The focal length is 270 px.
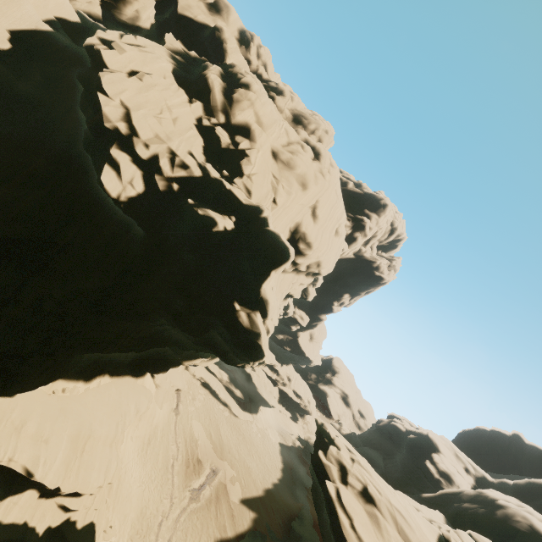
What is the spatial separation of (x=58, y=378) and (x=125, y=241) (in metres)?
10.0

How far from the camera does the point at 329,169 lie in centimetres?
2764

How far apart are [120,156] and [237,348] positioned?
36.3 feet

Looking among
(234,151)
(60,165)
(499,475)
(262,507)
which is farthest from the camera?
(499,475)

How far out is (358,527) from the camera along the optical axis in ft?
42.1

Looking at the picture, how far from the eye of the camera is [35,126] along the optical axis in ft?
45.0

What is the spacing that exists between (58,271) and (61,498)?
15.9 m

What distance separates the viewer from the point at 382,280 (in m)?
54.8

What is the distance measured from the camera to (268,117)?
77.0ft

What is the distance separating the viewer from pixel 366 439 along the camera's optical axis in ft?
174

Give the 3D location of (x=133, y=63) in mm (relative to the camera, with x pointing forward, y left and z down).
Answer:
(16531, 8395, -12631)

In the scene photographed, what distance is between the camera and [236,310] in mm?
13219

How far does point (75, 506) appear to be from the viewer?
1797cm

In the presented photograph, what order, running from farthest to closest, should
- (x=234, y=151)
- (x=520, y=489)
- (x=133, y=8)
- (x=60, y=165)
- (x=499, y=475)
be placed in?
(x=499, y=475) → (x=520, y=489) → (x=133, y=8) → (x=234, y=151) → (x=60, y=165)

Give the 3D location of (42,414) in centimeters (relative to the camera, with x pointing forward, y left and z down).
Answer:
(1811, 1525, 959)

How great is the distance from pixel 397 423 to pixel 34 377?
189 ft

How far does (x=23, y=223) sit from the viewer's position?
41.2ft

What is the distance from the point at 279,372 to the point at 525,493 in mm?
40596

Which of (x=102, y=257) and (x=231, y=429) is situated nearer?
(x=102, y=257)

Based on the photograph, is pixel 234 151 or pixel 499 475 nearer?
pixel 234 151

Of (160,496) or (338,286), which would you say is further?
(338,286)

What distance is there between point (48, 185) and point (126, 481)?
24.7m

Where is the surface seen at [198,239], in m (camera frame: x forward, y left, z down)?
(13.04, 3.48, -1.53)
